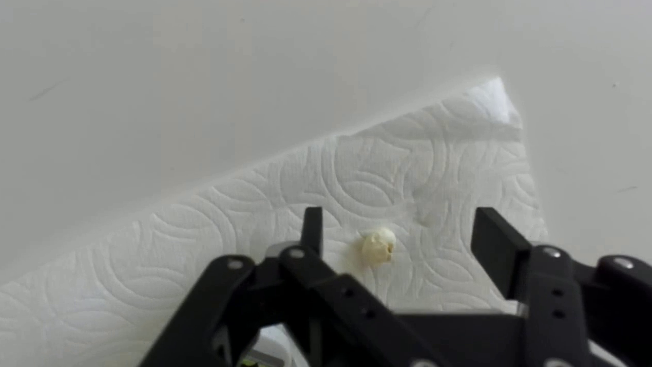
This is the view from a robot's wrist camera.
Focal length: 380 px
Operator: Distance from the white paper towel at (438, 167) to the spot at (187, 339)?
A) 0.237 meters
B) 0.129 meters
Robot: B
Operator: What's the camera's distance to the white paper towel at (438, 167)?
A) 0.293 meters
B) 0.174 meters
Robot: B
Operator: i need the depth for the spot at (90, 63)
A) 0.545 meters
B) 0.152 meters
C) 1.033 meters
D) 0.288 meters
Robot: B
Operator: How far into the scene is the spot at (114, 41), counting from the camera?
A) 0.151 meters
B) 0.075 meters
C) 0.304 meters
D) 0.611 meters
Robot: A
